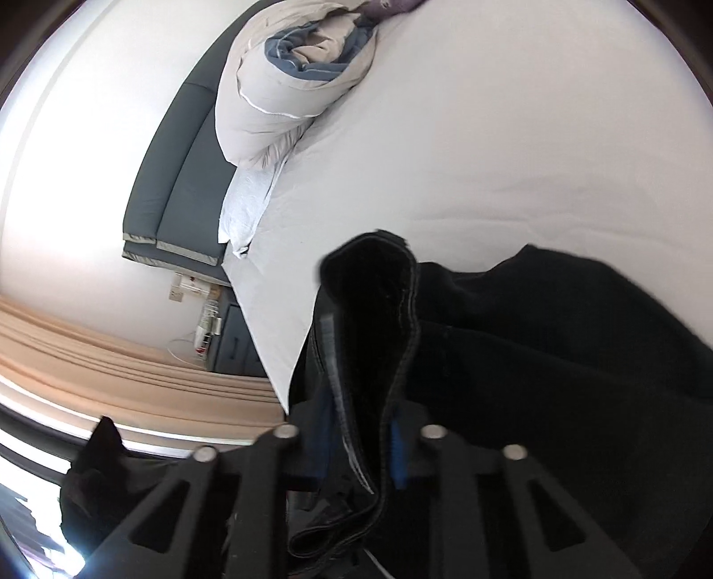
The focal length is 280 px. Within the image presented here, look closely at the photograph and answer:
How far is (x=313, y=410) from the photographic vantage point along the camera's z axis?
0.09 meters

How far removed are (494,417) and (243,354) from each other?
4.769 feet

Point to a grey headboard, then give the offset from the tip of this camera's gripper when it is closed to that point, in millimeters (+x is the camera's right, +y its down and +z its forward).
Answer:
(178,178), offset (-866, -680, 900)

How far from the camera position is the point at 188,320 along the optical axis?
1.43m

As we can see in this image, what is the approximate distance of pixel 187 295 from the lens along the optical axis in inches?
54.25

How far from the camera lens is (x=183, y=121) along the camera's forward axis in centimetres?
93.6

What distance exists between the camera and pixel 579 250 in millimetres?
160

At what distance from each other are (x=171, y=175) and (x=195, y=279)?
60.2 cm

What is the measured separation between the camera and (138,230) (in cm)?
101.6

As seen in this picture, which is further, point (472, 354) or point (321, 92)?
point (321, 92)

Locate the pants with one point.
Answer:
(557,379)

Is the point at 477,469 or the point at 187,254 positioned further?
the point at 187,254

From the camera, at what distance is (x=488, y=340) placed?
13.7 centimetres

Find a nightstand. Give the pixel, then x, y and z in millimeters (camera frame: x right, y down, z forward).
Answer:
[232,343], at (-646, 176, 1337)

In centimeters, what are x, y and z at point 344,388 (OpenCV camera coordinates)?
(-0.4, 2.9, 9.7)

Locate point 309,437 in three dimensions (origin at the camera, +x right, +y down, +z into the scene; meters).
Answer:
(-0.015, 0.040, 0.079)

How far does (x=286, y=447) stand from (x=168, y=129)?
1570 millimetres

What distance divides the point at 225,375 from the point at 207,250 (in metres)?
0.66

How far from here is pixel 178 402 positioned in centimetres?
101.4

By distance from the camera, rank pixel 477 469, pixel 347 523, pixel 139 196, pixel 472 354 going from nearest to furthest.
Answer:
pixel 477 469, pixel 347 523, pixel 472 354, pixel 139 196
